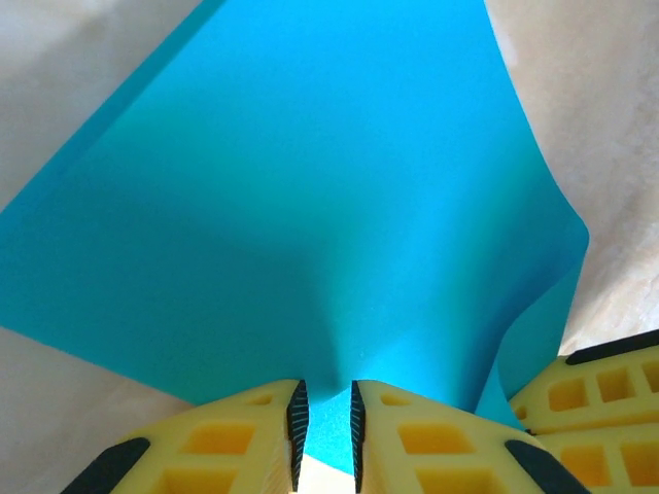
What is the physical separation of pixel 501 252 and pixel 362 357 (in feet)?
0.165

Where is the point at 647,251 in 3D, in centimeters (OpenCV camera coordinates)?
(13.0, 0.0, 16.1)

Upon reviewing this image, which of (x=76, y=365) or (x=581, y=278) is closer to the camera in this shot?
(x=76, y=365)

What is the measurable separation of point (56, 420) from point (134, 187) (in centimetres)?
4.2

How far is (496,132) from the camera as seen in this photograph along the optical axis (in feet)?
0.316

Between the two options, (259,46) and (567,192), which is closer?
(259,46)

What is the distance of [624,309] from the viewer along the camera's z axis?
0.169 metres

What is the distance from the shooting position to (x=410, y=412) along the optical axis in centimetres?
7.3

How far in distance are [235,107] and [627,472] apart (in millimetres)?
112

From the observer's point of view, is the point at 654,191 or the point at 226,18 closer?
the point at 226,18

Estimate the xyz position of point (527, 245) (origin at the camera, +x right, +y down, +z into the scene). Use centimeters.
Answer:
(6.0, -0.1, 11.8)

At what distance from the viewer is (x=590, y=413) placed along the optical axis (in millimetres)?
102

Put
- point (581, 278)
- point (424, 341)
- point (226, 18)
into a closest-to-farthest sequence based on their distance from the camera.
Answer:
point (226, 18), point (424, 341), point (581, 278)

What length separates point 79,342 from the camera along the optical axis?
6.5cm

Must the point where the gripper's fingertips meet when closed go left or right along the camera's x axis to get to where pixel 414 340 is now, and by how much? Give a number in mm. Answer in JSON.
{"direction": "right", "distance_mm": 23}

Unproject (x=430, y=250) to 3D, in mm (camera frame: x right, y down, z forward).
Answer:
(26, 0, 98)

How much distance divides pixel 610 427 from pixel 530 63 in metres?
0.090

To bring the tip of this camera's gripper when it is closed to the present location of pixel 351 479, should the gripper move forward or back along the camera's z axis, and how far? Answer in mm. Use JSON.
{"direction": "forward", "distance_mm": 19}

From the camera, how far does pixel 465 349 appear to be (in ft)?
0.390

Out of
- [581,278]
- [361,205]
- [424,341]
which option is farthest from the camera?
[581,278]

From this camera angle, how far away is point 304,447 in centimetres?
9.4

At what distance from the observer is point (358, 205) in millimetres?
83

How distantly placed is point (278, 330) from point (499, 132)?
0.070 meters

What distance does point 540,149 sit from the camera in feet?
0.351

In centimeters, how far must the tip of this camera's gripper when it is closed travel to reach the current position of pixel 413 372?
2.9

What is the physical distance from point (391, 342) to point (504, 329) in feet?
0.156

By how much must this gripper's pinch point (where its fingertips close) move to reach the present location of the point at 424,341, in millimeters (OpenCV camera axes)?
(26, -10, 14)
